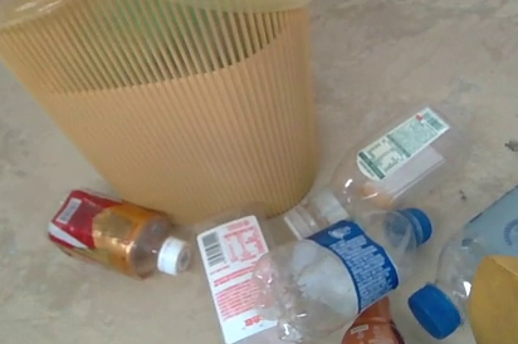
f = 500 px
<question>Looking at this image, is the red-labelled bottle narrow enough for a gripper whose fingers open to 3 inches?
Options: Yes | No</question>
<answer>Yes</answer>
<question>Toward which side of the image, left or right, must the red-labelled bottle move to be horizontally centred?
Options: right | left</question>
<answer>right</answer>
